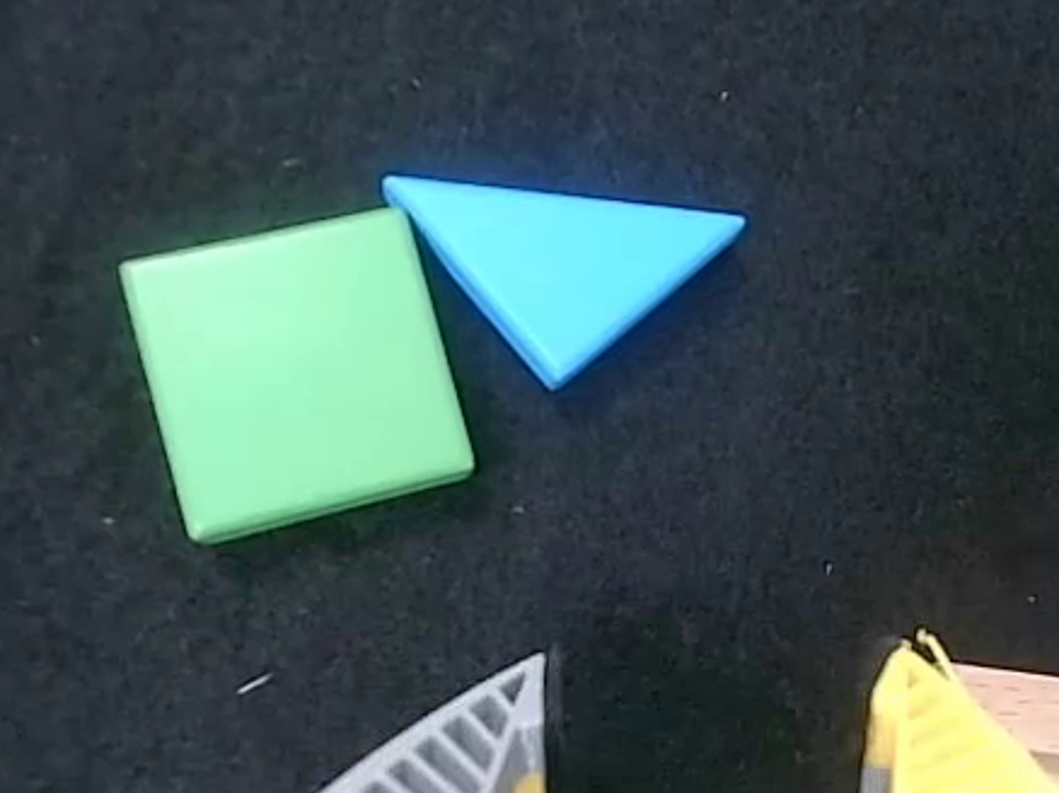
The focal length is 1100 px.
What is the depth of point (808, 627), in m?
0.156
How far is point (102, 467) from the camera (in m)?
0.144
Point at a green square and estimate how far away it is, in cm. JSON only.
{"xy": [305, 402], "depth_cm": 13.9}
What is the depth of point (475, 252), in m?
0.146
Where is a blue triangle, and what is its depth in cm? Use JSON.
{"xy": [562, 269], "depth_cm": 14.7}
